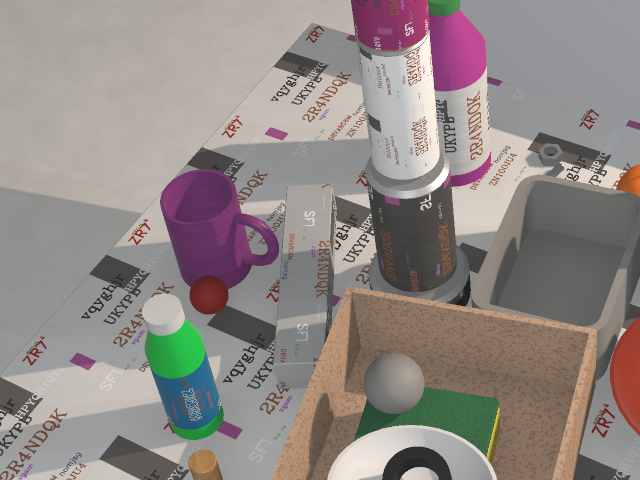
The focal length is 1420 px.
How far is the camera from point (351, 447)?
1048 mm

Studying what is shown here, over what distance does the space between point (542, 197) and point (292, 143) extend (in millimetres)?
268

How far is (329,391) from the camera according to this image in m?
1.121

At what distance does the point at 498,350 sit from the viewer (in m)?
1.134

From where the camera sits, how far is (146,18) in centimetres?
254.6

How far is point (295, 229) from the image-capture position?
124.5 centimetres

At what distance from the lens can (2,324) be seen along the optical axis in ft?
6.900

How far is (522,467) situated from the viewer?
3.587 ft

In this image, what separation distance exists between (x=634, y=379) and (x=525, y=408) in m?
0.088

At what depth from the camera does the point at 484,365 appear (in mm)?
1155

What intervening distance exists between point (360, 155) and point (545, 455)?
0.375 m

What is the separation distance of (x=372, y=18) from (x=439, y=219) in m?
0.209

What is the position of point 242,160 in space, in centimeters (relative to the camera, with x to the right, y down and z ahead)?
(-7.4, -7.6, 136.1)

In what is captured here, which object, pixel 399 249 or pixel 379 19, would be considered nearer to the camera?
pixel 379 19

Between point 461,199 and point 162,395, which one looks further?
point 461,199

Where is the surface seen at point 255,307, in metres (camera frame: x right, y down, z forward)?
(-0.056, 0.059, 1.237)

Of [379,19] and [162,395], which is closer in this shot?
[379,19]
